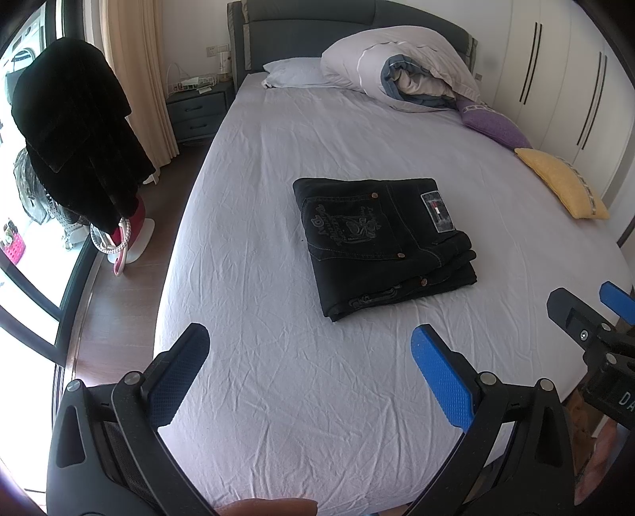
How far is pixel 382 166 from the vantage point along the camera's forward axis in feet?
1.772

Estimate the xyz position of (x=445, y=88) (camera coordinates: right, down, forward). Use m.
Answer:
(0.687, -0.878, 0.904)

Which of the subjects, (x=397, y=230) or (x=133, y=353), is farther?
(x=133, y=353)

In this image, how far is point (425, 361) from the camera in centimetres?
9.3

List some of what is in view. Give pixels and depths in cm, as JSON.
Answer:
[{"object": "bed", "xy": [278, 397], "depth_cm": 22.7}]

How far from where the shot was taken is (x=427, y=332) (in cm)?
9.8

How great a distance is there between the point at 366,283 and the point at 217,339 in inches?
7.45

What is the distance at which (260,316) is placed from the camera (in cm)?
29.1

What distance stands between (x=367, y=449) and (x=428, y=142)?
2.711 feet

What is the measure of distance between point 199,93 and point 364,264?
1.792 m

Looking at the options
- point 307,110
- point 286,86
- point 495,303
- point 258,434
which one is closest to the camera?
point 258,434

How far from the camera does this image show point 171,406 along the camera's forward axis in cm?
6.6

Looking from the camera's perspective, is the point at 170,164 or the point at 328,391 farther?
the point at 170,164

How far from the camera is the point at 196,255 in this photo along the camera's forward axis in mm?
351

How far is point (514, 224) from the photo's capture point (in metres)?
0.436

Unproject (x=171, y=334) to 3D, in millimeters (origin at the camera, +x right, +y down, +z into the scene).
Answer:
(-181, 97, 267)

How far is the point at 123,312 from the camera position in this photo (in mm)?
942

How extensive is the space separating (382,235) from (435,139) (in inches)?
24.55
